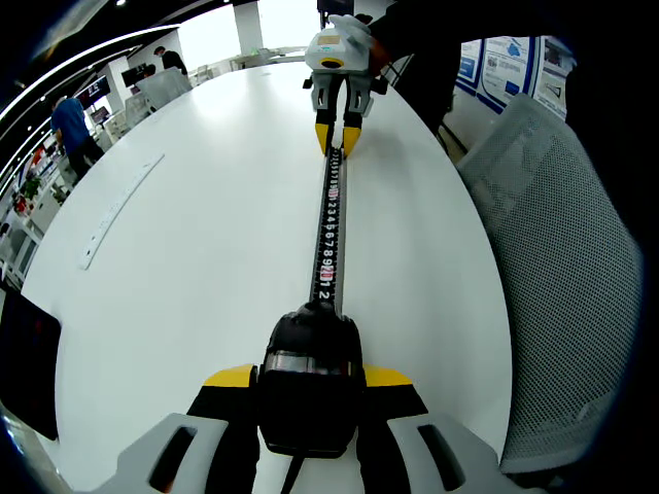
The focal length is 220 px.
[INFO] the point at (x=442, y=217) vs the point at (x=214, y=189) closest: point at (x=442, y=217)
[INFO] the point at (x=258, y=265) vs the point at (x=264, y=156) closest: point at (x=258, y=265)
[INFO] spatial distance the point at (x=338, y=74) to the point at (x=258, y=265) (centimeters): 28
